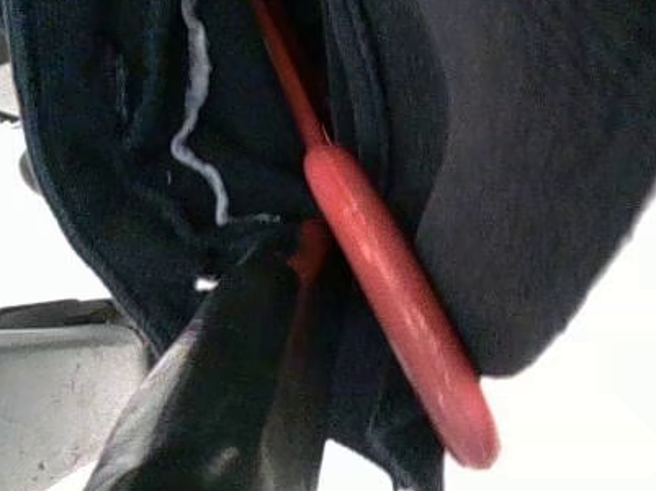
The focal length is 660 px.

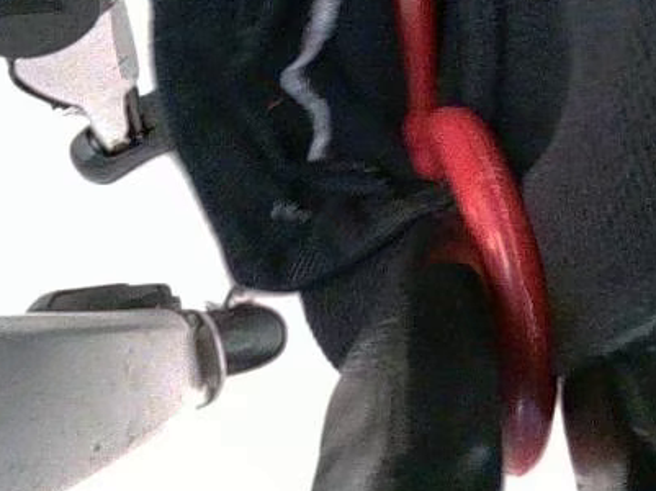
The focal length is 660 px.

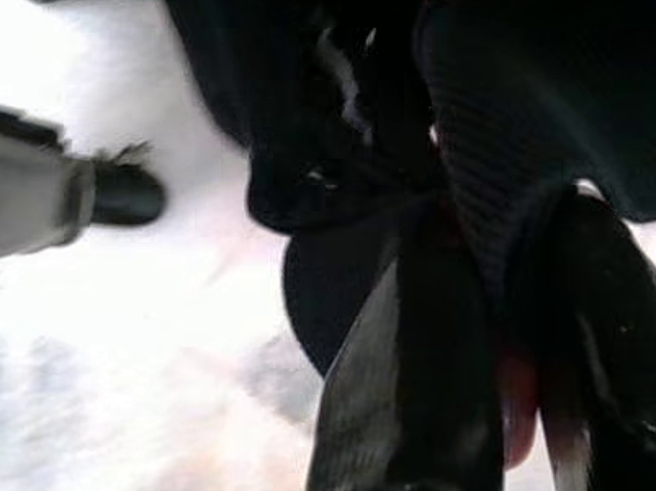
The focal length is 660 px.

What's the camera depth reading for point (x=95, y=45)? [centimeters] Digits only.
68.9
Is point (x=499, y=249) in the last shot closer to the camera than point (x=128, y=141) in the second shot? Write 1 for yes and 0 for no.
1
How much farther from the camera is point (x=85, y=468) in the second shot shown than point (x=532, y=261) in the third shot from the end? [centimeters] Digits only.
17.7
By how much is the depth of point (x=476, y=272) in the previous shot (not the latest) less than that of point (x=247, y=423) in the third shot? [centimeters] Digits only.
67.3
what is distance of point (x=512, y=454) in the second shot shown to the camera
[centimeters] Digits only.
7.2
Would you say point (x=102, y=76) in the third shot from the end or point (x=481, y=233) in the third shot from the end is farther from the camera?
point (x=102, y=76) in the third shot from the end
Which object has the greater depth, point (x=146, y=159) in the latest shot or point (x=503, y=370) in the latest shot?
point (x=146, y=159) in the latest shot
